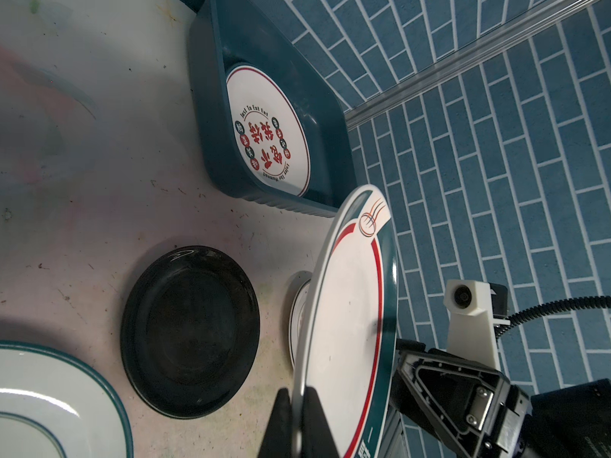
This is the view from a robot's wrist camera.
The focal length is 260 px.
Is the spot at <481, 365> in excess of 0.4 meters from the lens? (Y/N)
N

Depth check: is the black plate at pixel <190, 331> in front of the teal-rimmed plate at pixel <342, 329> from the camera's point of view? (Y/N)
N

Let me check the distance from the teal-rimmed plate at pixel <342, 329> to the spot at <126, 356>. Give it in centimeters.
about 16.5 centimeters

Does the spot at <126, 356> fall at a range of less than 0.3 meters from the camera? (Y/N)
Y

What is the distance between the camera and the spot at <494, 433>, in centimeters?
about 17.4 centimeters

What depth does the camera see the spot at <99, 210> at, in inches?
about 8.3 inches

